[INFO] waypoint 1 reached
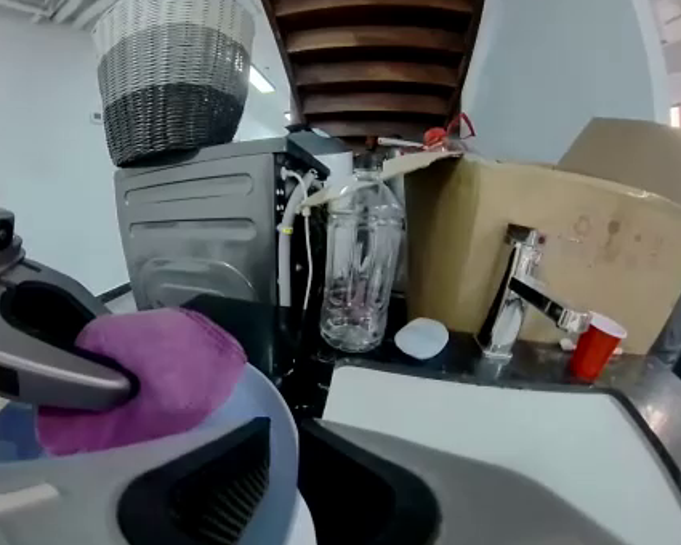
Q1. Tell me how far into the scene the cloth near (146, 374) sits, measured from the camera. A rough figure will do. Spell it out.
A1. nine centimetres

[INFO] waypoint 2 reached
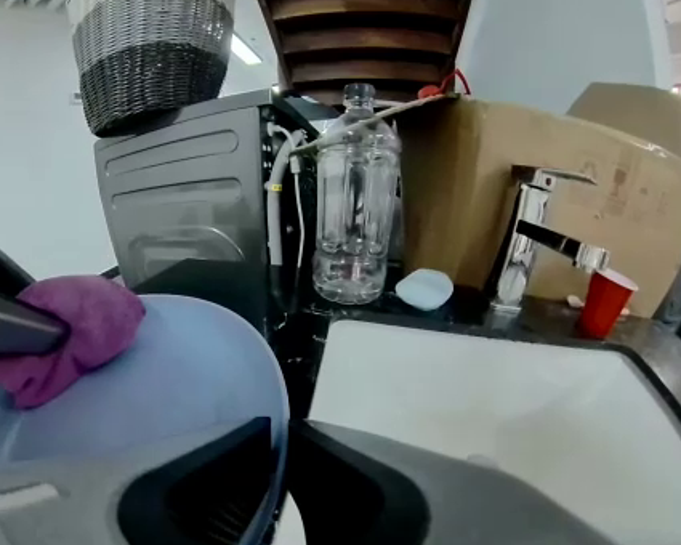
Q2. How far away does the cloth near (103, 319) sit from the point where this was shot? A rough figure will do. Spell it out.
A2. twelve centimetres

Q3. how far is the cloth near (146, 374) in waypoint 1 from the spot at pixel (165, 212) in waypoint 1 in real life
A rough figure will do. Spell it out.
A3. fifty-six centimetres

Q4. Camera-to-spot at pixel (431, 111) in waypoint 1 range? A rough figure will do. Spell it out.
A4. one hundred seventy-five centimetres

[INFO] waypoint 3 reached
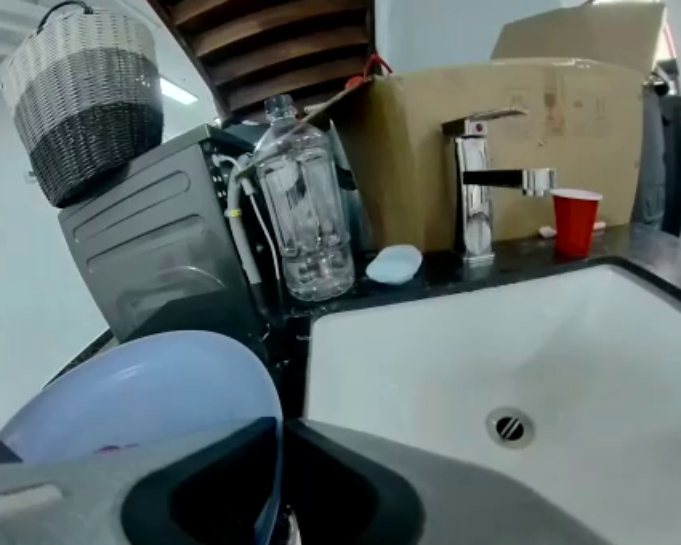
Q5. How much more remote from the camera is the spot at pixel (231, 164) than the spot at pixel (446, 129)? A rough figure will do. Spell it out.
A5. twenty centimetres

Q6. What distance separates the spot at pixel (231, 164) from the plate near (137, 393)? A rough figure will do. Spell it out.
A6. forty-nine centimetres

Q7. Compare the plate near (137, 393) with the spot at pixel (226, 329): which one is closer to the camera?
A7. the plate near (137, 393)

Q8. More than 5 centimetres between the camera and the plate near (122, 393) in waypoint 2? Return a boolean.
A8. true

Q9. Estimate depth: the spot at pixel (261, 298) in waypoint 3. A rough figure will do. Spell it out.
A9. thirty-one centimetres

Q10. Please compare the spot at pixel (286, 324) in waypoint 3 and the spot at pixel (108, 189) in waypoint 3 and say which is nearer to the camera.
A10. the spot at pixel (286, 324) in waypoint 3

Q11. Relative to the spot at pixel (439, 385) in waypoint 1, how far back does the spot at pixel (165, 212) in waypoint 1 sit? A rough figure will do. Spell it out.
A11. twenty-three centimetres

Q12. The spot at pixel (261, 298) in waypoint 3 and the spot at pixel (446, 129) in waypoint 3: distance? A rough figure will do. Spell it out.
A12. thirty-two centimetres

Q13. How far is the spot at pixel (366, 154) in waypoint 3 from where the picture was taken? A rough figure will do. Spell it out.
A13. forty-eight centimetres

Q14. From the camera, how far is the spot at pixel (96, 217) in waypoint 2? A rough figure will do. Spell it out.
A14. one hundred twenty-nine centimetres

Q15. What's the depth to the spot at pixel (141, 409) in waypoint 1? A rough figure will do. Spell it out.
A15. nine centimetres

